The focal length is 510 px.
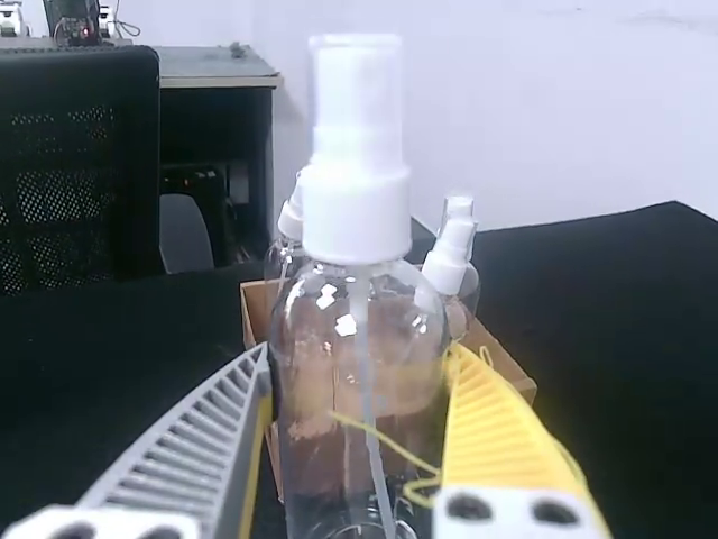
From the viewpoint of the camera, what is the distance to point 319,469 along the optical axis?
0.115m

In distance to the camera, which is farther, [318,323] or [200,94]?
[200,94]

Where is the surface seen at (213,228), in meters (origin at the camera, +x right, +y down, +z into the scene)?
(-0.478, -0.123, 1.847)

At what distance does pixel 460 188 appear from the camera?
119.5cm

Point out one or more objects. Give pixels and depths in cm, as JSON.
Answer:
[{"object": "box", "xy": [255, 307], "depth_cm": 37.3}]

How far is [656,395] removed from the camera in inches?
15.28

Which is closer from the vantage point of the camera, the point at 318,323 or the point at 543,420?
the point at 318,323

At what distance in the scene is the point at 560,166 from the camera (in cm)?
91.1

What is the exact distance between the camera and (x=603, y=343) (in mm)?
442

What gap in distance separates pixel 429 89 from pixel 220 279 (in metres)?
0.945

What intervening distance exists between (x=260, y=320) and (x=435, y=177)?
0.989 metres

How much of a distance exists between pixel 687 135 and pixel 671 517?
585mm

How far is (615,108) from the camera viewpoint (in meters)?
0.795

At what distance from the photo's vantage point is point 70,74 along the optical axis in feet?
1.468

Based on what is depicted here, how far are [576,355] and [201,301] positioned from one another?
0.324m

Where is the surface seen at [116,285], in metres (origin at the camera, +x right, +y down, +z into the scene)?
(-0.211, 0.021, 0.470)

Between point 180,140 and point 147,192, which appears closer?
point 147,192

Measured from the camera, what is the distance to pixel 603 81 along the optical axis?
807mm
